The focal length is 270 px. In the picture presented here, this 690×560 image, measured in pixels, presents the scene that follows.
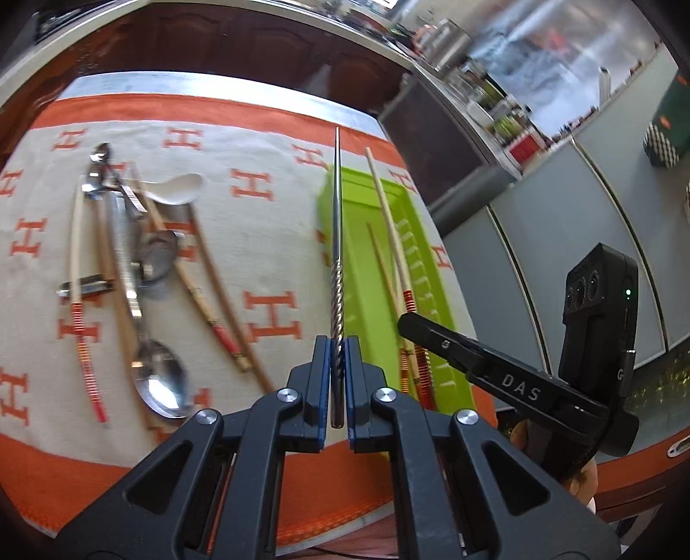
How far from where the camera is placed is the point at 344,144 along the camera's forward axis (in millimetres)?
400

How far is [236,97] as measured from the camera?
0.34 m

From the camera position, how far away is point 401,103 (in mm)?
925

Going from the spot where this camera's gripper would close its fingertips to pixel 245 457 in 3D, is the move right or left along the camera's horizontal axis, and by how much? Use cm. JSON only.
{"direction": "left", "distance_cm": 2.3}

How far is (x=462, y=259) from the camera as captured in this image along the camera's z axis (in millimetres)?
716

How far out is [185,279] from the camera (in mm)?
189

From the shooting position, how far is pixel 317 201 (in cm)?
30.8

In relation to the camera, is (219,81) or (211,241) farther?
(219,81)

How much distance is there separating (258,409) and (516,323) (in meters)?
0.68

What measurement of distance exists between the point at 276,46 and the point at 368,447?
1.09 metres

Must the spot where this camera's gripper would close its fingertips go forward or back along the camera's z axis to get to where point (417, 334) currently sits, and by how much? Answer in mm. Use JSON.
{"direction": "forward", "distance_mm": 45}

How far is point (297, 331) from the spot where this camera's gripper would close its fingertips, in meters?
0.10

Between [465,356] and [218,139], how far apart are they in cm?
34.1

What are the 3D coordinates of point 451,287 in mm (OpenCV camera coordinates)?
(164, 25, 360)

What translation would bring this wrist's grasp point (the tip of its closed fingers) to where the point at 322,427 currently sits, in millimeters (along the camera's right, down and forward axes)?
(-4, 12, -62)

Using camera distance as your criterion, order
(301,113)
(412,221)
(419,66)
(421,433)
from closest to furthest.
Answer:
(421,433), (412,221), (301,113), (419,66)

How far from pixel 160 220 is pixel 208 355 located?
13.1cm

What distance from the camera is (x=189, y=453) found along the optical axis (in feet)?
0.17

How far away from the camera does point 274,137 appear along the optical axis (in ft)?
1.07

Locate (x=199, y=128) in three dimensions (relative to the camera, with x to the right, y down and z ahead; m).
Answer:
(-0.179, -0.183, 0.272)

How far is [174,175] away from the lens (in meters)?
0.23

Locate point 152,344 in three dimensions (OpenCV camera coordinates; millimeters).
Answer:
(-137, 54, 155)

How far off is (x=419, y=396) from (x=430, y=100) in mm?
974

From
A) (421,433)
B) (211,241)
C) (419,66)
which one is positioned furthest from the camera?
(419,66)

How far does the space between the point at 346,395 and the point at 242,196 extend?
0.24 m

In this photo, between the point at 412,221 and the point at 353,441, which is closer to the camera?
the point at 353,441

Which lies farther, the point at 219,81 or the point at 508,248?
the point at 508,248
